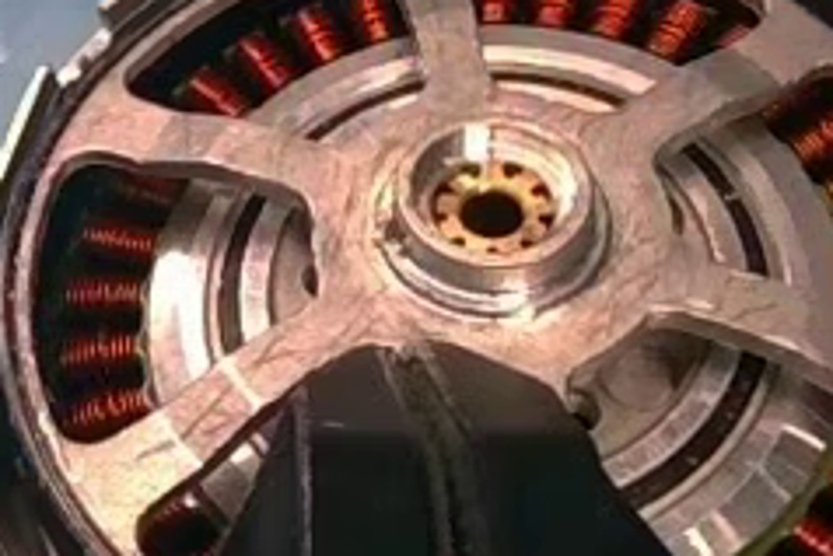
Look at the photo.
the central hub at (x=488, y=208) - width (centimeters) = 1.7
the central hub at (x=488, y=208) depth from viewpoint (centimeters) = 11.6
